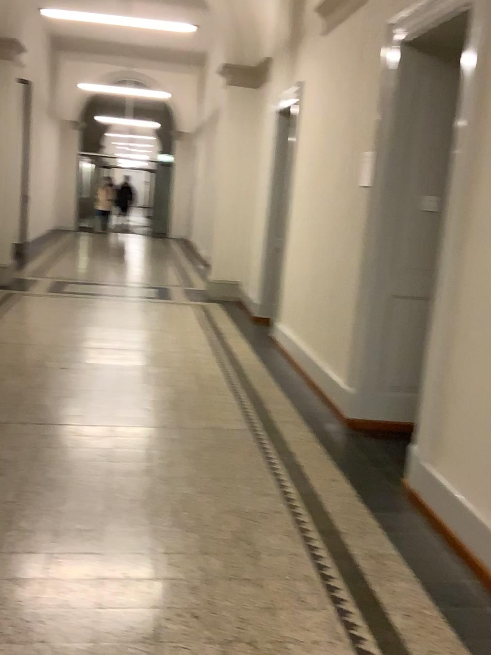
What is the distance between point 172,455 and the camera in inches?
162

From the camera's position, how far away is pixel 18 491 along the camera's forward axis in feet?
11.5

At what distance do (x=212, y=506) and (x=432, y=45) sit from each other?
2.89m

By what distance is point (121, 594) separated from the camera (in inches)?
106

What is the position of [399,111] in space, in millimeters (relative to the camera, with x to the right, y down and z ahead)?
(922, -1298, 4634)

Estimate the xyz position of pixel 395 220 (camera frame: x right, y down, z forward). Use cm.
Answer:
(91, -65, 471)

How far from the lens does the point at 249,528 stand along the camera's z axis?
3.32m

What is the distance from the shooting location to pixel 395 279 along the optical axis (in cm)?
475

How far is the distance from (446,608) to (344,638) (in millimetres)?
446

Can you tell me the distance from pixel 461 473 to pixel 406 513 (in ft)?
1.04

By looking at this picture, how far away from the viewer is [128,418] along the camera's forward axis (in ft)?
15.3

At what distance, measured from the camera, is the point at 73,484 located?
11.9 feet

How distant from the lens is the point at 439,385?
382 cm

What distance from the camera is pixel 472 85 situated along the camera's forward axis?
12.2 ft

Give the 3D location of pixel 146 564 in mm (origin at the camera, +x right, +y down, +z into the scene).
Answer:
(-370, 888, 2924)
